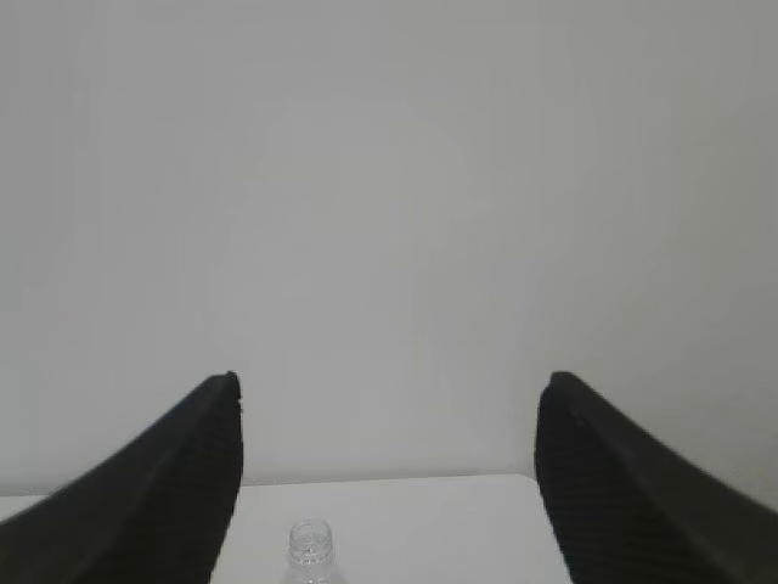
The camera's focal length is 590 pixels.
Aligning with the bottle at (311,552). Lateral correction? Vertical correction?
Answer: 1.8 in to the left, 10.2 in down.
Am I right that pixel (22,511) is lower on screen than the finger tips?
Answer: Yes.
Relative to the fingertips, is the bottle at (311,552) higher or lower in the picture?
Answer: Lower.
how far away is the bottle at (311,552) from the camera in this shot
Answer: 15.5 in.
